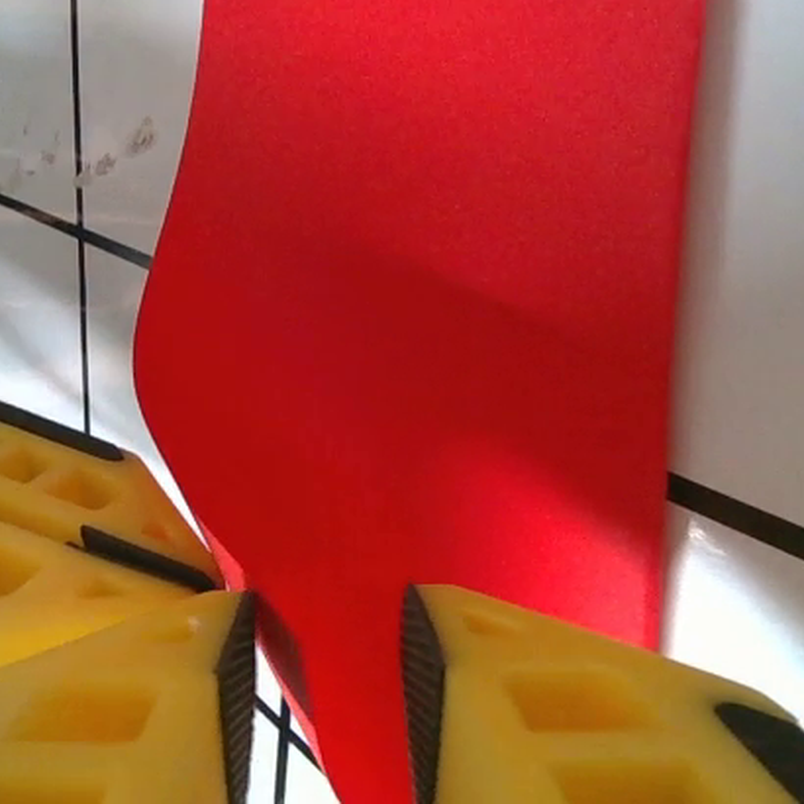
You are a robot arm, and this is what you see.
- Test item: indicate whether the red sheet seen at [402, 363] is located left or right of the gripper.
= right
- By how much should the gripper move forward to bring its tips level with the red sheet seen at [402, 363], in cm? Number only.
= 5.0
